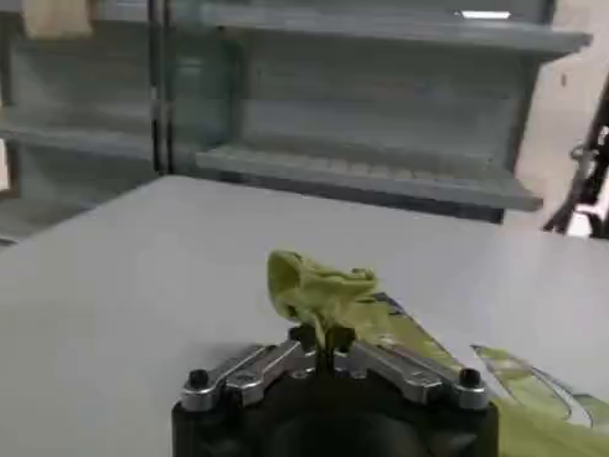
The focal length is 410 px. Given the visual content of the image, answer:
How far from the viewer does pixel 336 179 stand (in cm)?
108.4

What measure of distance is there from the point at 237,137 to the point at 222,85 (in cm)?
18.7

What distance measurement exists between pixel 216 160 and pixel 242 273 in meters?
0.791

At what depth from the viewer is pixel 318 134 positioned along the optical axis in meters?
1.408

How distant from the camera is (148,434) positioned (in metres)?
0.218

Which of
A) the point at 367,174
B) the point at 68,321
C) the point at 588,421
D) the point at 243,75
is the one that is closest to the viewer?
the point at 588,421

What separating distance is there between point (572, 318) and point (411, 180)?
71.5 centimetres

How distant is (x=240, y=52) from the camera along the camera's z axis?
52.77 inches

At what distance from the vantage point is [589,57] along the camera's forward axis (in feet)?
3.403

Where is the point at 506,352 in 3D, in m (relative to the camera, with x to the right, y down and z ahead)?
(0.156, 0.095, 0.316)

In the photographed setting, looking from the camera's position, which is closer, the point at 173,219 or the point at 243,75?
the point at 173,219

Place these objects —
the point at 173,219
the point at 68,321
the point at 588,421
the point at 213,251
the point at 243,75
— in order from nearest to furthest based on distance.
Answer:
1. the point at 588,421
2. the point at 68,321
3. the point at 213,251
4. the point at 173,219
5. the point at 243,75

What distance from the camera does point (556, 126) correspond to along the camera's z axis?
125.6 centimetres

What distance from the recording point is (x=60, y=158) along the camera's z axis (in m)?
1.609

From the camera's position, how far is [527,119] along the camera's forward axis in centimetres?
126.1

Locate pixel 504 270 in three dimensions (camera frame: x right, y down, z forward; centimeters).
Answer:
(22.2, 4.6, 45.7)

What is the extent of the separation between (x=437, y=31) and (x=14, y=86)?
1566 mm

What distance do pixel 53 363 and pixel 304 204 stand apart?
0.407 metres

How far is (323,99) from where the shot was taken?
136.7cm

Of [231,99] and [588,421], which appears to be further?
[231,99]

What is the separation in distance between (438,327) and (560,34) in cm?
86.3

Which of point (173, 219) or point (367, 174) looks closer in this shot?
point (173, 219)

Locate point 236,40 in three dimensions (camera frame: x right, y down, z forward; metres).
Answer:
(-0.219, -0.599, 1.306)
